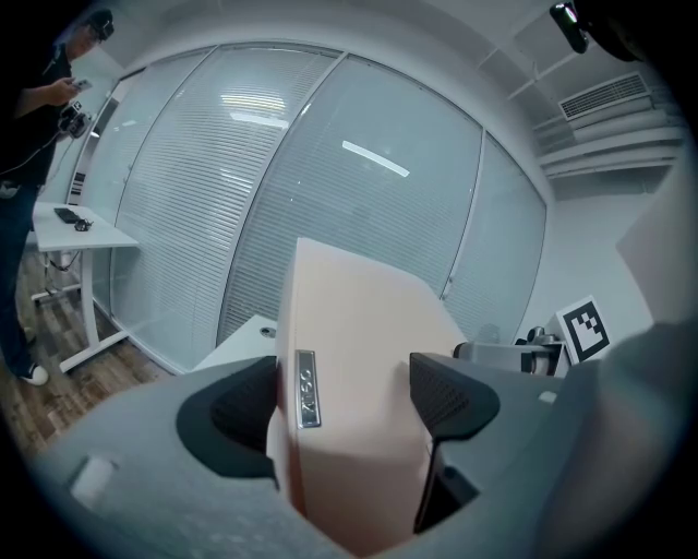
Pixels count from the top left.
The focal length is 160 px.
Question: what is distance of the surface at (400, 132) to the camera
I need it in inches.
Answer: 27.5 in

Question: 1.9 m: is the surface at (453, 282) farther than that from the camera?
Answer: no

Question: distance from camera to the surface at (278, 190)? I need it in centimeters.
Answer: 66.9 cm

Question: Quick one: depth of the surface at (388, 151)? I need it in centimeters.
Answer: 70.9 cm

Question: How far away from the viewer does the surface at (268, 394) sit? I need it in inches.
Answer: 2.7 in

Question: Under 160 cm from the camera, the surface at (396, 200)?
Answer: yes

